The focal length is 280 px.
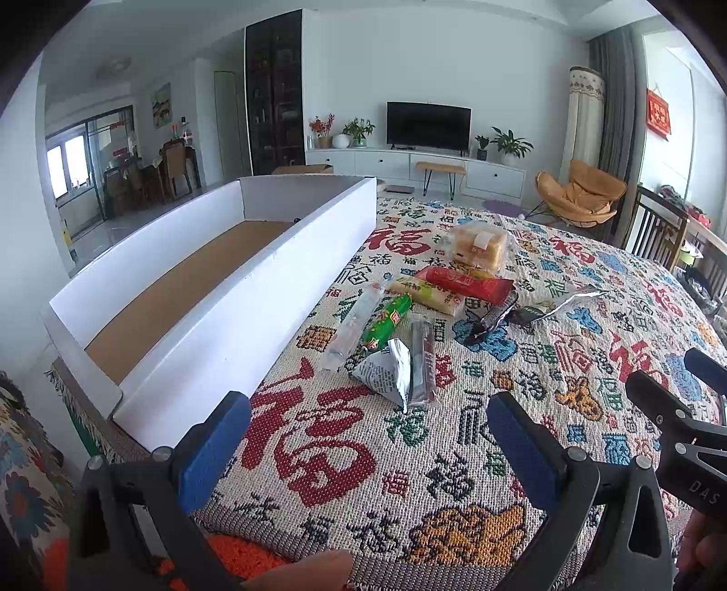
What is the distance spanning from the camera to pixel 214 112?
260.6cm

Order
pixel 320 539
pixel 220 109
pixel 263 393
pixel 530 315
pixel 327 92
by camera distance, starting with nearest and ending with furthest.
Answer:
pixel 320 539, pixel 263 393, pixel 530 315, pixel 327 92, pixel 220 109

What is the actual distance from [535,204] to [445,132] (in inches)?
45.90

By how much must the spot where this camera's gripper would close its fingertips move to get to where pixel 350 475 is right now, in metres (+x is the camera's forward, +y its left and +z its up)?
(0.034, 0.012, -0.074)

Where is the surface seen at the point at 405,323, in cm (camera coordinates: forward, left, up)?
(28.2, -3.8, -1.0)

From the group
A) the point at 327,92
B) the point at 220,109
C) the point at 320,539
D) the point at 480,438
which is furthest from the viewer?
the point at 220,109

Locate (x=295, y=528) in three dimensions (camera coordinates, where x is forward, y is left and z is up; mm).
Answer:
(133, 46, -134)

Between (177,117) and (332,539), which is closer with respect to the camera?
(332,539)

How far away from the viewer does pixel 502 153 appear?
7.281 ft

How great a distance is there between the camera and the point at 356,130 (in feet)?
7.799

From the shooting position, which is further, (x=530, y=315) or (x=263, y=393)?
(x=530, y=315)

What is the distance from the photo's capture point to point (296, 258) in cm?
24.1

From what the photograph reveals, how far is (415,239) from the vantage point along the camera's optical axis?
1.496 feet

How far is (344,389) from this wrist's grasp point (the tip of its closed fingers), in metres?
0.096

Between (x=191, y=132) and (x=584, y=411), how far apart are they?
4161 millimetres

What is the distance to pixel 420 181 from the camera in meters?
2.496

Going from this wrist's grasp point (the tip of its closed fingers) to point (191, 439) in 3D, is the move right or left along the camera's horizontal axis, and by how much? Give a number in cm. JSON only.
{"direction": "left", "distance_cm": 5.6}

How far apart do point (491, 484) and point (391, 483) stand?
71mm

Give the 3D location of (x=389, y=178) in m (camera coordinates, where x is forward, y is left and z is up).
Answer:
(2.555, -0.210, 1.337)

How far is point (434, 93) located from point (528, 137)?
1041 mm

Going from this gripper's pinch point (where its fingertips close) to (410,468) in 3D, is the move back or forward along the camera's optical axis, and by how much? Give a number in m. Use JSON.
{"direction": "forward", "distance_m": 0.038}

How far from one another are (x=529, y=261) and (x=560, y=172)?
268.5cm

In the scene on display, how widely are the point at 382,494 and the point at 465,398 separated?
10.5cm

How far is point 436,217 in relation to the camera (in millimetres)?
553

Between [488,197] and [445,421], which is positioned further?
[488,197]

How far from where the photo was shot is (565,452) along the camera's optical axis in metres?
0.062

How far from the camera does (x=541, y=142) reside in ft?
6.722
